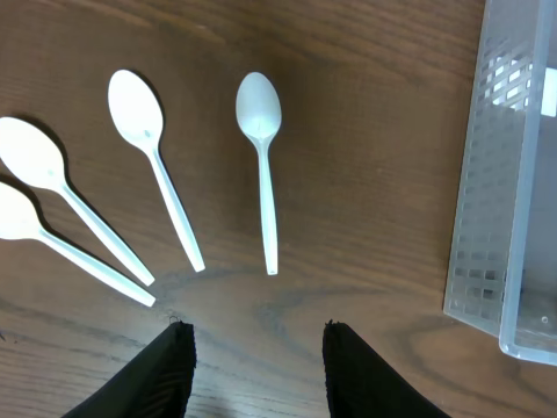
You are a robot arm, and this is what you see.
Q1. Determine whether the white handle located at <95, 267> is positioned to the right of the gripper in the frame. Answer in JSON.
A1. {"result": false}

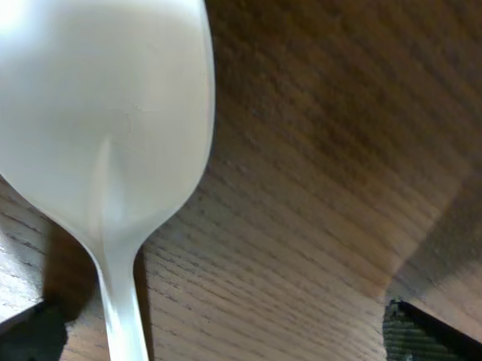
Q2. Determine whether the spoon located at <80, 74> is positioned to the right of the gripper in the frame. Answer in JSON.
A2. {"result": false}

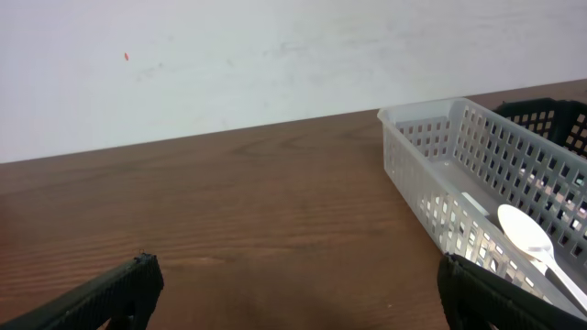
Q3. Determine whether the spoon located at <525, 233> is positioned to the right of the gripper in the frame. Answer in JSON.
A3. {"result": true}

